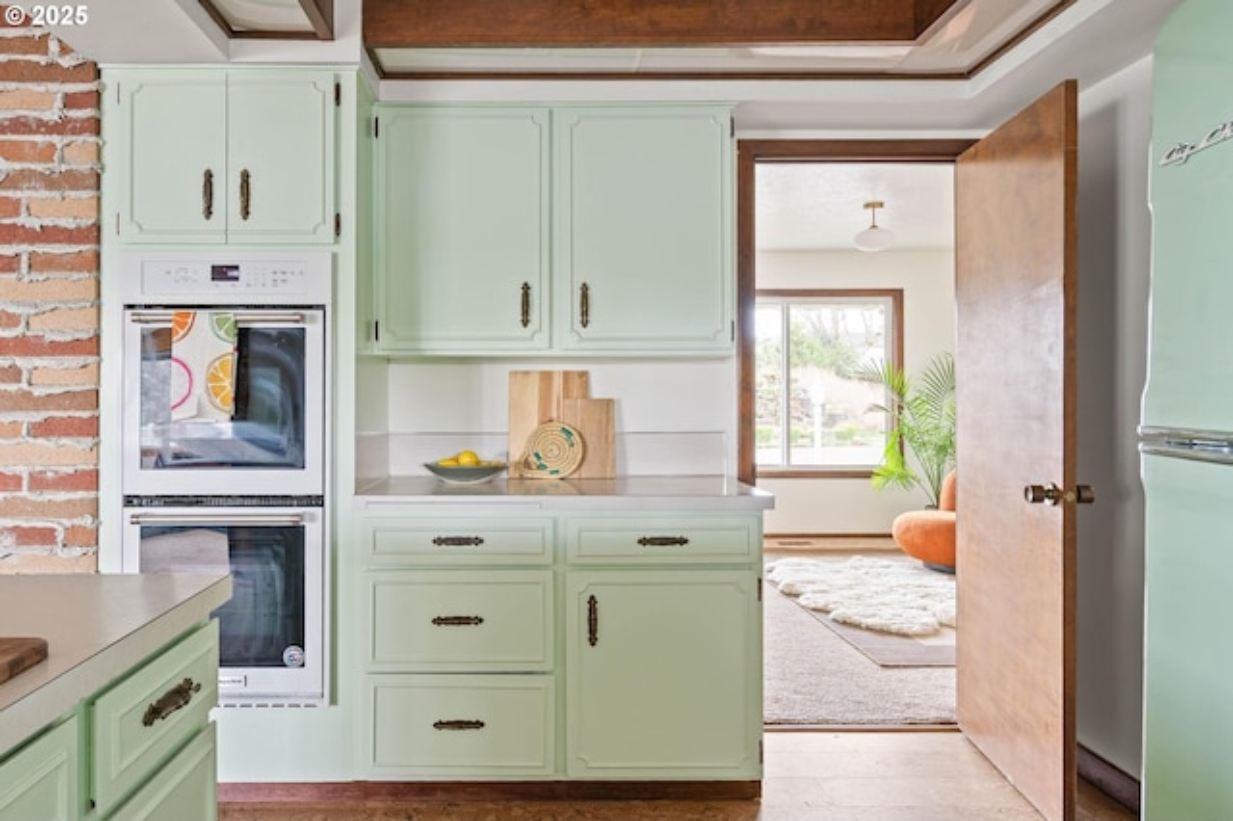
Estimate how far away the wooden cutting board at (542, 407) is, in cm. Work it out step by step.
Edges: (519, 370), (519, 473)
True span ≈ 37.1 cm
Span in pixels = 473 - 370 = 103 px
Focal length ≈ 860 px
Distance from the camera = focal length * true span / span in pixels = 860 * 37.1 / 103 = 309.8 cm
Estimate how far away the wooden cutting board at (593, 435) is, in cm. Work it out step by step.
Edges: (587, 398), (587, 479)
True span ≈ 28.8 cm
Span in pixels = 479 - 398 = 81 px
Distance from the camera = focal length * true span / span in pixels = 860 * 28.8 / 81 = 305.8 cm
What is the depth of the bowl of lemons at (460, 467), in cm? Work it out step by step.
Edges: (427, 470), (506, 464)
True span ≈ 26.1 cm
Span in pixels = sqrt((506 - 427)^2 + (470 - 464)^2) = 79 px
Distance from the camera = focal length * true span / span in pixels = 860 * 26.1 / 79 = 284.1 cm
